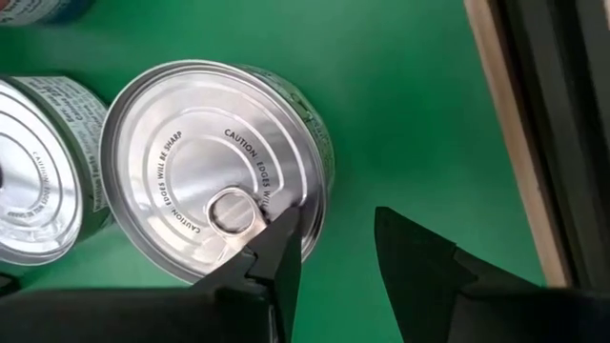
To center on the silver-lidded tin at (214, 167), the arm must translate left.
